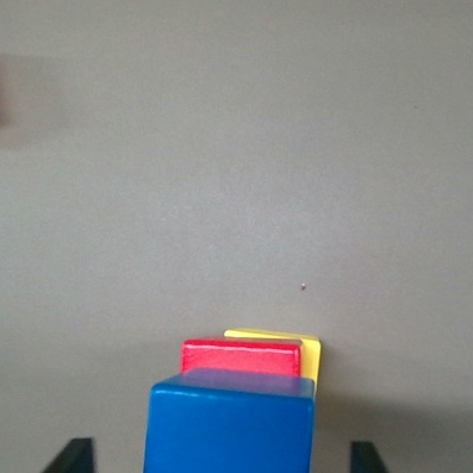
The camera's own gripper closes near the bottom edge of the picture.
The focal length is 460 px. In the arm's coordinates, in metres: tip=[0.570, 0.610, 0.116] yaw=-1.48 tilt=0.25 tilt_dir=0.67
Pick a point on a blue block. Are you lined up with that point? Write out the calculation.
Blue block: at (229, 434)
Spot straight below the gripper: (227, 455)
Offset right in the image ≈ 0.007 m
Offset up in the image ≈ 0.014 m
Image right, in the arm's axes = (cos(yaw), sin(yaw)) = (cos(-1.48), sin(-1.48)) = (0.091, -0.996)
Image up, in the arm's axes = (-sin(yaw), cos(yaw)) = (0.996, 0.091)
Move = offset right × image right + offset up × image up = 0.007 × (0.091, -0.996) + 0.014 × (0.996, 0.091) = (0.015, -0.006) m
Target = tip + move = (0.570, 0.610) + (0.015, -0.006) = (0.585, 0.604) m
Length of the move = √(0.015² + (-0.006)²) = 0.016 m
Lined up (within 0.02 m)? 0.016 < 0.02, so yes
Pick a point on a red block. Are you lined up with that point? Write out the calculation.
Red block: at (259, 356)
Spot straight below the gripper: (227, 455)
Offset right in the image ≈ 0.010 m
Offset up in the image ≈ 0.034 m
Image right, in the arm's axes = (cos(yaw), sin(yaw)) = (cos(-1.48), sin(-1.48)) = (0.091, -0.996)
Image up, in the arm's axes = (-sin(yaw), cos(yaw)) = (0.996, 0.091)
Move = offset right × image right + offset up × image up = 0.010 × (0.091, -0.996) + 0.034 × (0.996, 0.091) = (0.035, -0.007) m
Target = tip + move = (0.570, 0.610) + (0.035, -0.007) = (0.605, 0.603) m
Length of the move = √(0.035² + (-0.007)²) = 0.036 m
Lined up (within 0.02 m)? 0.036 ≥ 0.02, so no
